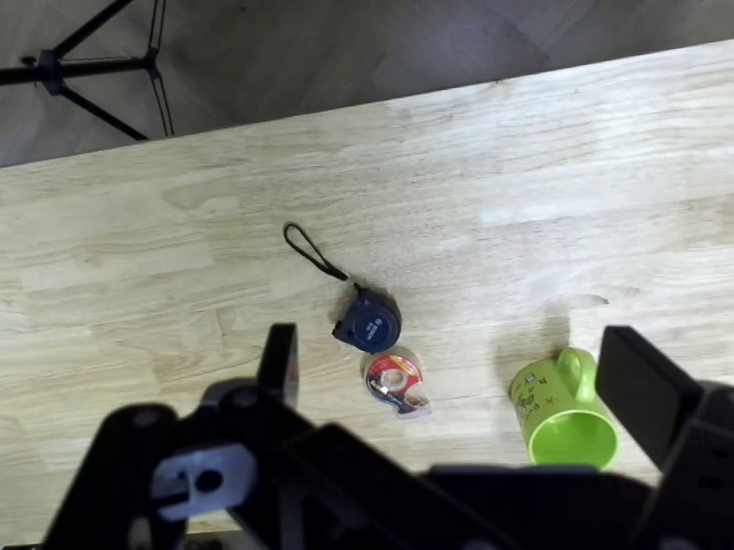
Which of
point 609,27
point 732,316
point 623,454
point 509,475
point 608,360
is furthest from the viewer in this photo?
point 609,27

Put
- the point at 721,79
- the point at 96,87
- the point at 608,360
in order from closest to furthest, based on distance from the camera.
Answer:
the point at 608,360 < the point at 721,79 < the point at 96,87

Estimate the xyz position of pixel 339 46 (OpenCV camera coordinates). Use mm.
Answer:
(-56, -466, 1141)

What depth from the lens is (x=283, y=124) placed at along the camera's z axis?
1.775 ft

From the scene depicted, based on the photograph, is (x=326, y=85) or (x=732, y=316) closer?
(x=732, y=316)

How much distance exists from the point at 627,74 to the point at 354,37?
74.0cm

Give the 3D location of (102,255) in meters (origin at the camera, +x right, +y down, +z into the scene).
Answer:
(-0.289, -0.021, 0.603)

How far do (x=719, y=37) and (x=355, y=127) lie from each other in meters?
0.941

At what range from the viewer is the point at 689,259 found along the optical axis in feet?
1.876

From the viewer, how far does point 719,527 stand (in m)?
0.075

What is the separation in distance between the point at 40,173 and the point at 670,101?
616mm

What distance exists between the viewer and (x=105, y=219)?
0.586m

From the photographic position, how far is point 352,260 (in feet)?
1.937

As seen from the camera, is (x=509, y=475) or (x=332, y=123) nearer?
(x=509, y=475)

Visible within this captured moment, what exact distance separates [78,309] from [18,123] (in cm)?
84.4

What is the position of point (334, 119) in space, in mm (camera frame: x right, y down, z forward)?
(-32, -149, 537)

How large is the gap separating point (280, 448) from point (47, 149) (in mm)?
1395

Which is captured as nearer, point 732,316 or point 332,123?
point 332,123

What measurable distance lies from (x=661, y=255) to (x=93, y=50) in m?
1.146

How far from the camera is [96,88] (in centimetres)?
118.9

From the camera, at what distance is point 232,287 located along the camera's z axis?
60.9 cm

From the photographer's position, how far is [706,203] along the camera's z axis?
550 mm

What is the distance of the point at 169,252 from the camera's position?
597 millimetres
